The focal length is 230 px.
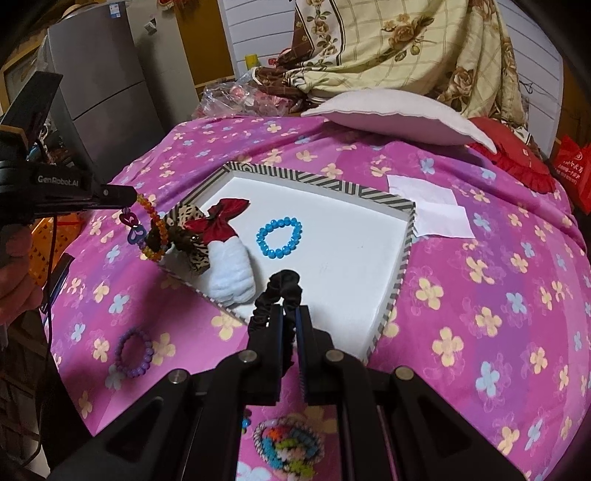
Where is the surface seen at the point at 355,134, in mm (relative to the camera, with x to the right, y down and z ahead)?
(169, -286, 472)

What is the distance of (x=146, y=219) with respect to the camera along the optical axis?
38.4 centimetres

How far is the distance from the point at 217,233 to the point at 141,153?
134.5cm

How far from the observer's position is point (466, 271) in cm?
22.2

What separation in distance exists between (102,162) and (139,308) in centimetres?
120.3

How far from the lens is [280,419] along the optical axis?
0.517 ft

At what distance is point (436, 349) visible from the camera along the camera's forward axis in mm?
176

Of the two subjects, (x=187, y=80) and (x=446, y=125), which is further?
(x=187, y=80)

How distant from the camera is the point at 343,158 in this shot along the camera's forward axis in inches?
16.20

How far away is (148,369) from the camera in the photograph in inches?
7.97

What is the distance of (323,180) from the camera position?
31.9 cm

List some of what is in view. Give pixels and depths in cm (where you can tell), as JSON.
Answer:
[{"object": "tray", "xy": [405, 252], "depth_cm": 22.5}, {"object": "black scrunchie", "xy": [283, 287], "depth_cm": 12.6}, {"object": "multicoloured woven band", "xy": [290, 450]}, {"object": "red bow", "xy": [218, 222], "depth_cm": 30.5}, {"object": "white fluffy scrunchie", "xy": [231, 274], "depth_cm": 22.1}, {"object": "amber bead bracelet", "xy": [150, 229]}]

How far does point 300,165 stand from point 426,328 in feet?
1.137

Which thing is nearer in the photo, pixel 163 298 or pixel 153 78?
pixel 163 298

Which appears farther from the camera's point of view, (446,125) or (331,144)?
(331,144)

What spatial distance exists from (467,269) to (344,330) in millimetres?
186

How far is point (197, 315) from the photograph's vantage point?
0.798ft

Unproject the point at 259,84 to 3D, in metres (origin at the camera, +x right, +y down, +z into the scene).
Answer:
(-0.106, -0.680, 0.723)
